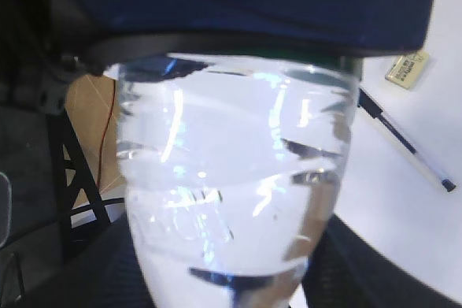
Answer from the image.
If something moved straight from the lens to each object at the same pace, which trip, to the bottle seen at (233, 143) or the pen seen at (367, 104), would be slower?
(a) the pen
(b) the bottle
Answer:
a
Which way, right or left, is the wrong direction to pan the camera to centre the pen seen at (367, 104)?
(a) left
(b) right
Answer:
a
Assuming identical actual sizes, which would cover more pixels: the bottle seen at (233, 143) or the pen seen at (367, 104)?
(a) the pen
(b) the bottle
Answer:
b
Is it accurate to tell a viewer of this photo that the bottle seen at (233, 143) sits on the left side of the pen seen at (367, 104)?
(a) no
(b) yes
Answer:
b
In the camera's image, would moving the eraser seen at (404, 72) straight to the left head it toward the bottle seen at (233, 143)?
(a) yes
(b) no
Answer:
a
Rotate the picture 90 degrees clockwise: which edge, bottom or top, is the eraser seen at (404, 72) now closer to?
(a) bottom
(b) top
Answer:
a
